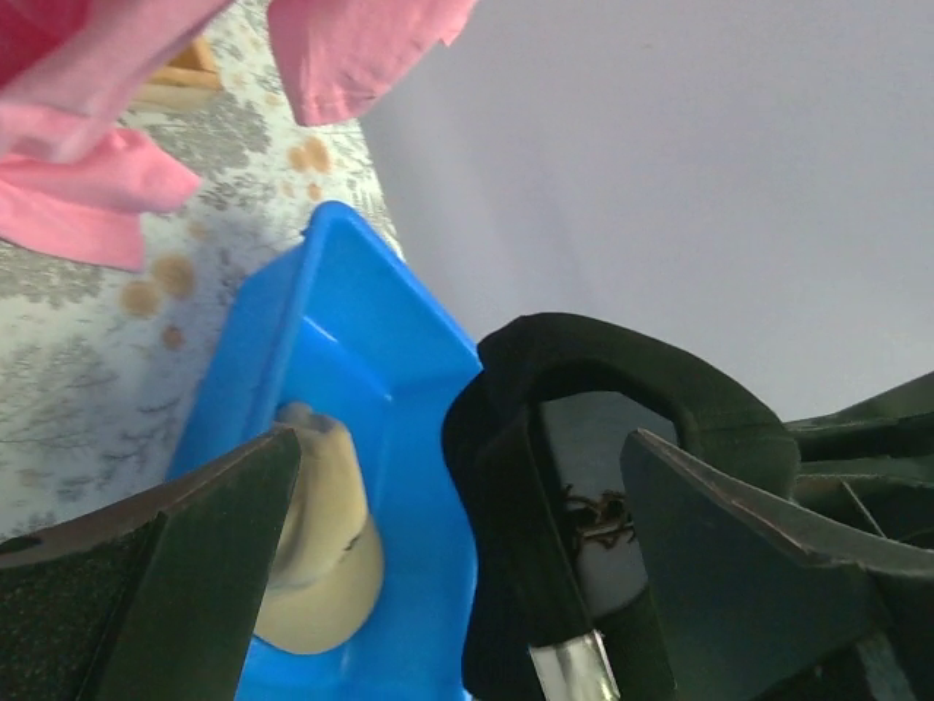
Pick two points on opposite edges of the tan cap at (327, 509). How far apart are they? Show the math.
Physical span ≈ 21.0 cm
Endpoints: (313, 653), (337, 420)
Apparent span = √((337 - 313)² + (653 - 420)²) = 234 px
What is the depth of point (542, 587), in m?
0.158
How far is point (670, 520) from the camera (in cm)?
11.3
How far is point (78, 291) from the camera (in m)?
0.401
